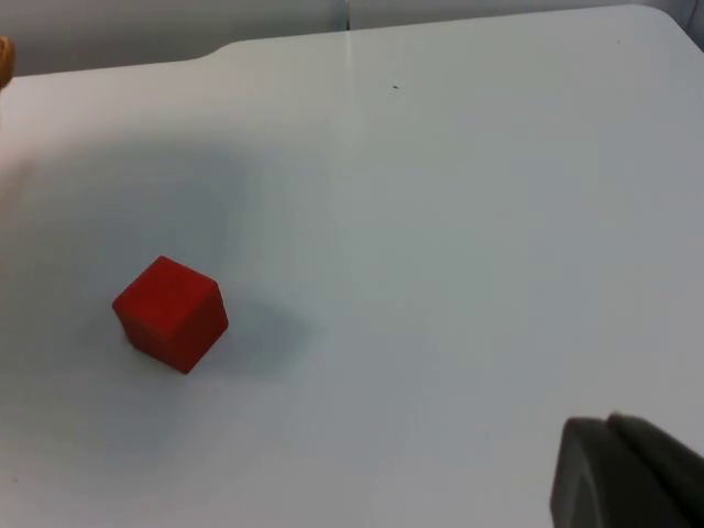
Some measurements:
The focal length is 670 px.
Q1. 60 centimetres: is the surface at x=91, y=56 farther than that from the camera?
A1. yep

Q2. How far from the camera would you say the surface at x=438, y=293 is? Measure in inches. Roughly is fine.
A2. About 20 inches.

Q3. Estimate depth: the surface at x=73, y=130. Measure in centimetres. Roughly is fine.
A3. 65 centimetres.

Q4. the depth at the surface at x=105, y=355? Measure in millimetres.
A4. The depth is 475 millimetres.

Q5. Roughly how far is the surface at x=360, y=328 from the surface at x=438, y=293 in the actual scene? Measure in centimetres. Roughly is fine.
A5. I'd say 7 centimetres.

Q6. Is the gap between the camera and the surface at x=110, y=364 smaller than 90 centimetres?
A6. yep

